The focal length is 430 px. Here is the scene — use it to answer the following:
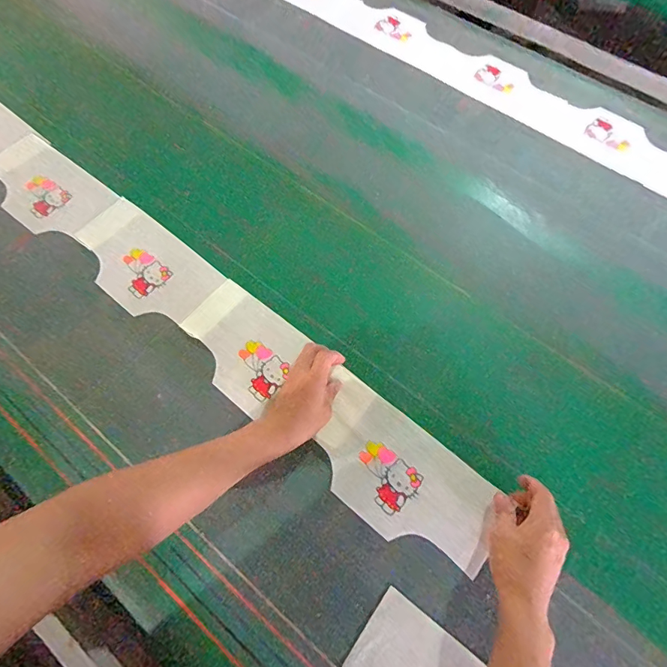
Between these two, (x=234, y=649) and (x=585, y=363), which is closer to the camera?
(x=234, y=649)

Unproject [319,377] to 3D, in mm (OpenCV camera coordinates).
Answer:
(-17, 54, 533)

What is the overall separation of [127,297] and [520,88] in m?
0.839

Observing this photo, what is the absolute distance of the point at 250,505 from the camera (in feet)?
1.732

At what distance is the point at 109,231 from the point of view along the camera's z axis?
2.310 feet

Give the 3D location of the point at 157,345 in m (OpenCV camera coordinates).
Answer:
(-0.254, 0.017, 0.619)

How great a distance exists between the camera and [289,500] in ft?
1.761

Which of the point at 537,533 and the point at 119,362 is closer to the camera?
the point at 537,533

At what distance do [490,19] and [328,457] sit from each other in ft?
3.511

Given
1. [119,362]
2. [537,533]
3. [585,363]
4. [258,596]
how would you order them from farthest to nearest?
[585,363], [119,362], [258,596], [537,533]

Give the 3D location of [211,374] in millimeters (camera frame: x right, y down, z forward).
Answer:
(-172, 57, 602)

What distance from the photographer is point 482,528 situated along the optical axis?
520 mm

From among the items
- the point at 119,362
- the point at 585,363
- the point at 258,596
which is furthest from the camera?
the point at 585,363

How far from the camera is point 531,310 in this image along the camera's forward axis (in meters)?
0.830

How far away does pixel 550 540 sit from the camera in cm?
45.0

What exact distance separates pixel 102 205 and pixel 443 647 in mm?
809

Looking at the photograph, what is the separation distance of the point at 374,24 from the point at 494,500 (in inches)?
37.88

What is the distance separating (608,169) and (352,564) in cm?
78.0

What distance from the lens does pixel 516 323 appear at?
2.766 feet

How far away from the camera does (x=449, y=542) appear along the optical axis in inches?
20.55

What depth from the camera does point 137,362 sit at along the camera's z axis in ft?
1.982

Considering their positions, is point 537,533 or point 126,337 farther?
point 126,337
